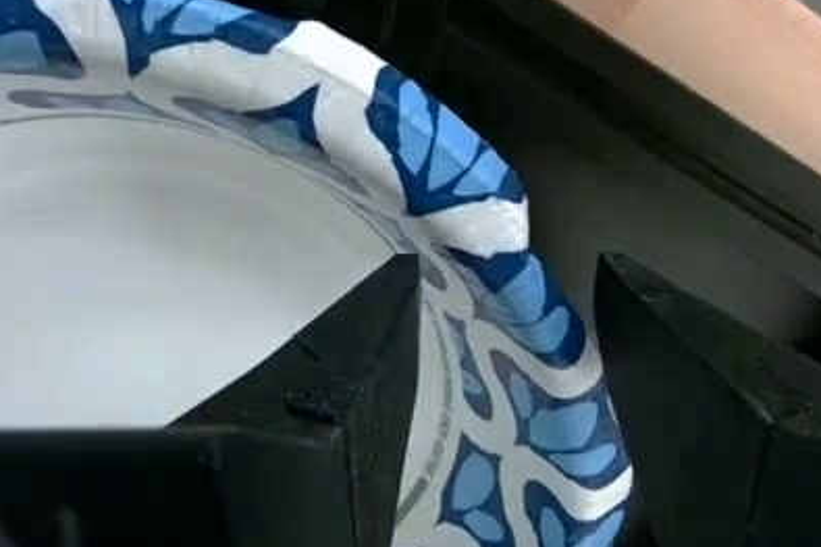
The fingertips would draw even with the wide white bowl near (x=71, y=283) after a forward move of 0.8 inches.
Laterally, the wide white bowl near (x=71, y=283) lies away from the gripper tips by 3.4 inches to the left.
